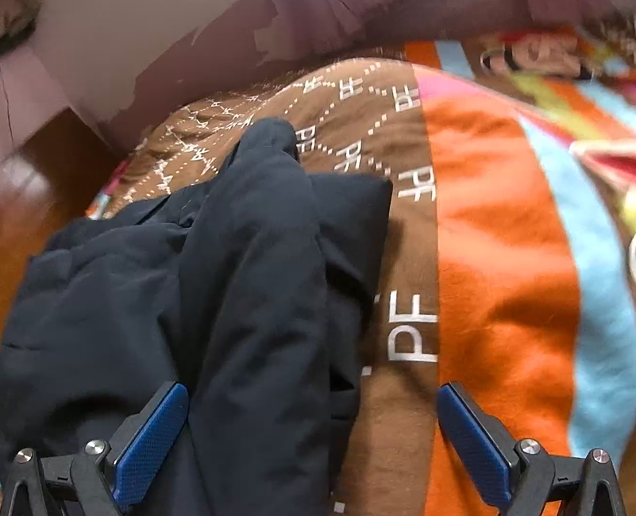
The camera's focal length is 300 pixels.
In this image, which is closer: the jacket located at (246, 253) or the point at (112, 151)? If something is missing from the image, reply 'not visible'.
The jacket located at (246, 253).
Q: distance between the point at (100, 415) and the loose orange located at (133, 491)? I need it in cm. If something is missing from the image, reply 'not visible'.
not visible
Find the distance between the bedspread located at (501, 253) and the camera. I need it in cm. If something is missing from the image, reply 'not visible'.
11.5 cm.
